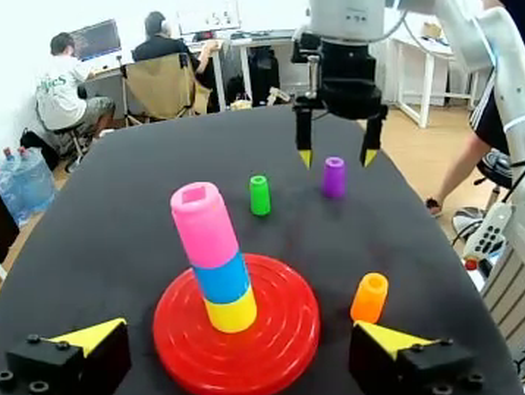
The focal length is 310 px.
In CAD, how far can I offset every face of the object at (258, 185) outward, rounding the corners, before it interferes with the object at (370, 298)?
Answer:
About 19.5 centimeters
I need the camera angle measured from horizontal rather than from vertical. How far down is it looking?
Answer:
About 36°
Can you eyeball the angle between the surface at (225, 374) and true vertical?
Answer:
About 86°
